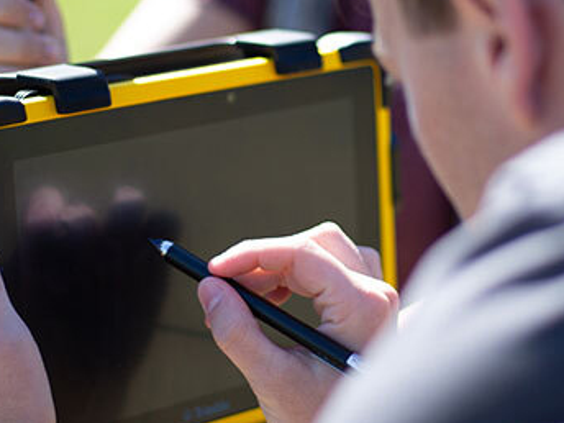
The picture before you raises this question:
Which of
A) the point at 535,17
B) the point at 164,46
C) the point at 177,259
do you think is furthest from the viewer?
the point at 164,46

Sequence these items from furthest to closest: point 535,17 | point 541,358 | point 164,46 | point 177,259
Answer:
point 164,46
point 177,259
point 535,17
point 541,358

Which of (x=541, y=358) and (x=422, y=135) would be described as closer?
(x=541, y=358)

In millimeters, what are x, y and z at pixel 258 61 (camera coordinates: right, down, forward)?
(-29, -183, 1786)

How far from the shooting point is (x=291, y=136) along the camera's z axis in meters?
1.84

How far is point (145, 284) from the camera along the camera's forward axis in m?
1.75

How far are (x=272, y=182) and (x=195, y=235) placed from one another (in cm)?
13

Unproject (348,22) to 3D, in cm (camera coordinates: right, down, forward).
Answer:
(11, -31, 238)

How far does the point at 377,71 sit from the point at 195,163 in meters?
0.29

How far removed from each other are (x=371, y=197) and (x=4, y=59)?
52cm

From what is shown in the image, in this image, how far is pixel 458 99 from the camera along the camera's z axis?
1.23 m

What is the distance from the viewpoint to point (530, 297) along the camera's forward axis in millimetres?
896

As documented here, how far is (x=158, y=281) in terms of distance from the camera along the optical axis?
176 centimetres

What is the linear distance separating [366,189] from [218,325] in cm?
40

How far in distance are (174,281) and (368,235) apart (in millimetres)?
309

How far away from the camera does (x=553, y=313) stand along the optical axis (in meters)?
0.88

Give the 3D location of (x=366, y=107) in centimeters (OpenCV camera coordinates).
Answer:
(11, -14, 190)

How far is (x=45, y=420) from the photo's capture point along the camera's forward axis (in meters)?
1.54

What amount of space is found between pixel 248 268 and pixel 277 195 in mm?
214

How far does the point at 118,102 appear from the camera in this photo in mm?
1651

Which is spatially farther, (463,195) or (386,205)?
(386,205)

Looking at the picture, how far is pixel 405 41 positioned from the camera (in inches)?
49.7

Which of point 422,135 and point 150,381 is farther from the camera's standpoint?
point 150,381
